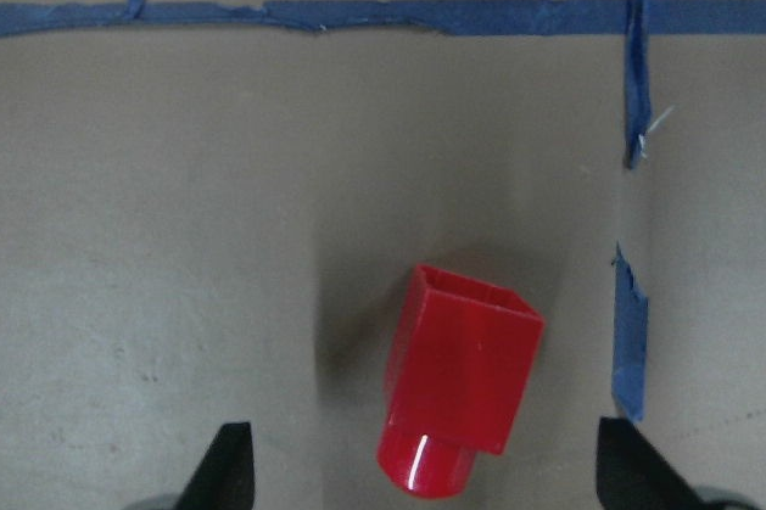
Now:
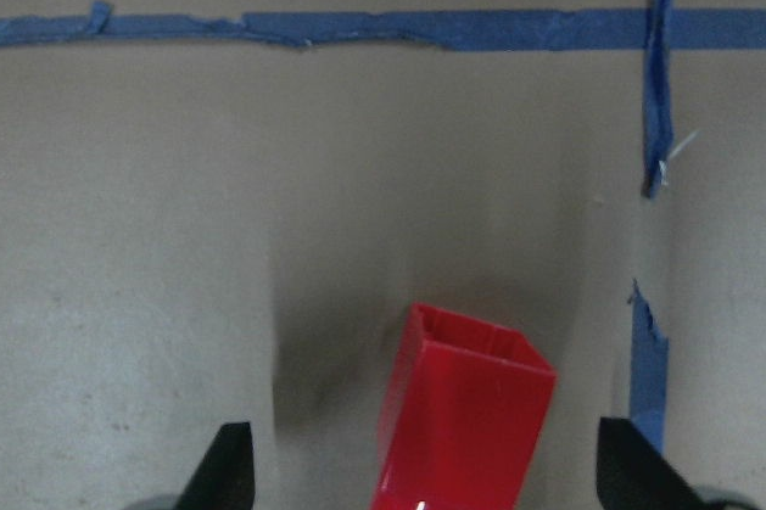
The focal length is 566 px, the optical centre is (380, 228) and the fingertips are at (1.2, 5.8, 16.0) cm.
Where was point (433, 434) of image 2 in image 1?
[435, 374]
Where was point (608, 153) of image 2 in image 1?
[593, 128]
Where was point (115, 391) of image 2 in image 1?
[144, 344]
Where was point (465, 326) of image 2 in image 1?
[464, 284]
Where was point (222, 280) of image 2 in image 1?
[243, 243]
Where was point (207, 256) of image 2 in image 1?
[230, 220]
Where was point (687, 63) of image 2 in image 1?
[664, 47]
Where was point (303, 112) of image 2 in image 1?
[319, 91]
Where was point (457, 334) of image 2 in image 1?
[456, 287]
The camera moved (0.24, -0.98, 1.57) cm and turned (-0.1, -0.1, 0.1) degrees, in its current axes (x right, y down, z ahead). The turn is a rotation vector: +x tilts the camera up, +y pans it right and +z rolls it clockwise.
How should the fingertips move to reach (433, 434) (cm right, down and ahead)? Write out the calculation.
Match in image 1: (435, 374)
Lens distortion: small
Without the rotation = (435, 374) rotated by (0.1, 0.1, -0.1) degrees = (436, 373)
Disparity in y = 373 - 434 = -61 px
Pixels from centre = 373 - 228 = 145 px
Depth = (focal length · move down - pixels from centre · move ahead) / disparity = (566 · (-0.98) - 145 · 1.57) / (-61) = (-554.68 - 227.65) / (-61) = -782.33 / (-61) = 12.8 cm
Right of the camera = (x - centre x) · depth / focal length = (433 - 380) · 12.8 / 566 = 1.2 cm
Down from the camera = (y - centre y) · depth / focal length = (434 - 228) · 12.8 / 566 = 4.7 cm
Offset = (right, down, depth) - fingertips = (1.2, 4.7, 12.8) - (1.2, 5.8, 16.0) = (0.0, -1.1, -3.2) cm
Between the fingers? maybe
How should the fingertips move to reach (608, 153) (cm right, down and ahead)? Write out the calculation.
Match in image 1: (593, 128)
Lens distortion: small
Without the rotation = (593, 128) rotated by (0.1, 0.1, -0.1) degrees = (594, 127)
Disparity in y = 127 - 153 = -26 px
Pixels from centre = 127 - 228 = -101 px
Depth = (focal length · move down - pixels from centre · move ahead) / disparity = (566 · (-0.98) - (-101) · 1.57) / (-26) = (-554.68 - (-158.57)) / (-26) = -396.11 / (-26) = 15.2 cm
Right of the camera = (x - centre x) · depth / focal length = (608 - 380) · 15.2 / 566 = 6.1 cm
Down from the camera = (y - centre y) · depth / focal length = (153 - 228) · 15.2 / 566 = -2.0 cm
Offset = (right, down, depth) - fingertips = (6.1, -2.0, 15.2) - (1.2, 5.8, 16.0) = (4.9, -7.8, -0.8) cm
Between the fingers? no
